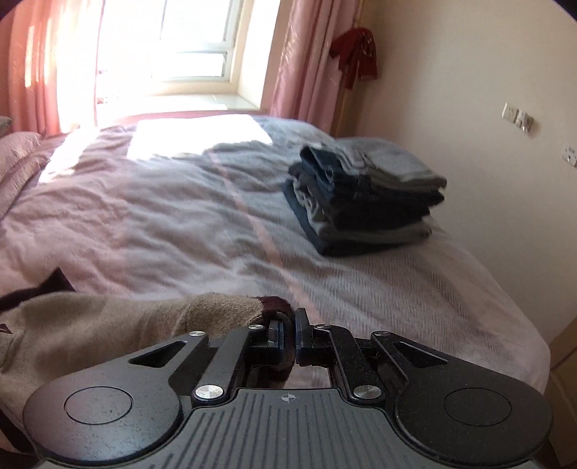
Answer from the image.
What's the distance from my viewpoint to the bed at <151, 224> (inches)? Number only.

19.0

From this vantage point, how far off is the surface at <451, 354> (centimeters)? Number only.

34.7

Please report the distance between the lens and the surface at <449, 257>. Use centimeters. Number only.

54.1

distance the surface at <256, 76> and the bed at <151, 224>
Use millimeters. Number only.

1598

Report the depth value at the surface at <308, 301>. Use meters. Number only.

0.408

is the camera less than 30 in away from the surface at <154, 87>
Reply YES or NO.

NO

